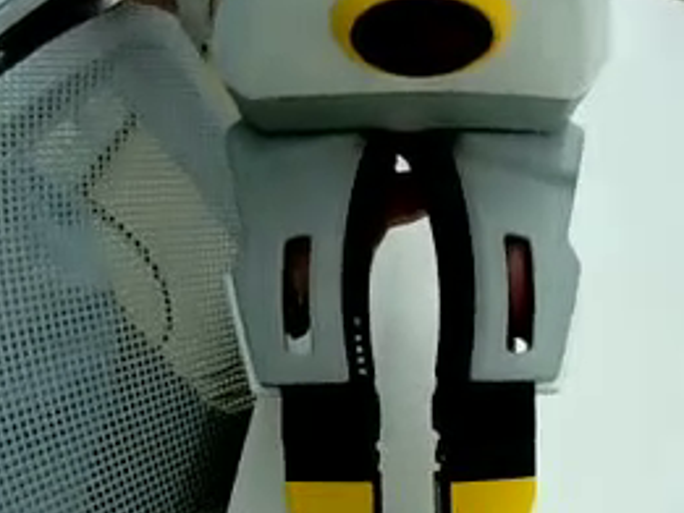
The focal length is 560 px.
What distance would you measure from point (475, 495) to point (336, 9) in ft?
0.338

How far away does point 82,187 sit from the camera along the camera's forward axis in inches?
9.11

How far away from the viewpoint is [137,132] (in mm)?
253

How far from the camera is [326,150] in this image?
129 mm

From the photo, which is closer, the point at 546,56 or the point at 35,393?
the point at 546,56

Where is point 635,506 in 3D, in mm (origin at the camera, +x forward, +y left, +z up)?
(181, -116, -98)

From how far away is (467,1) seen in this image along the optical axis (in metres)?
0.074

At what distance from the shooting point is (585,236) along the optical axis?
0.289m

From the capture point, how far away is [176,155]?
0.273 metres

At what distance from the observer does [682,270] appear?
0.868 ft

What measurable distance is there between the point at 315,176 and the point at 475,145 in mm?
38

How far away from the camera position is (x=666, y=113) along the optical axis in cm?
38.1

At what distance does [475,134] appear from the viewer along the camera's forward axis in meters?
0.126

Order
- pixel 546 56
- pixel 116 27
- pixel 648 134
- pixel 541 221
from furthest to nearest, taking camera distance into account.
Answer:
pixel 648 134, pixel 116 27, pixel 541 221, pixel 546 56

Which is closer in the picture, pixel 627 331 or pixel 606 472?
pixel 606 472

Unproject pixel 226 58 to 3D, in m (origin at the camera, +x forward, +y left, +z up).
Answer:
(0.099, 0.022, 0.038)

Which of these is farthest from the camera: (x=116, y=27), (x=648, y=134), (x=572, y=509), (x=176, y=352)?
(x=648, y=134)

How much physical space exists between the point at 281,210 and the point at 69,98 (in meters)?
0.153

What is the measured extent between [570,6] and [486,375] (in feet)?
0.261

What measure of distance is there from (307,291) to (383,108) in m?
0.045

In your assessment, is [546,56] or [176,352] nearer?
[546,56]

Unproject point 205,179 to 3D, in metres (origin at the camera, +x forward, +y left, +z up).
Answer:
(0.288, 0.073, 0.042)

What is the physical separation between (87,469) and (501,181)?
0.660ft
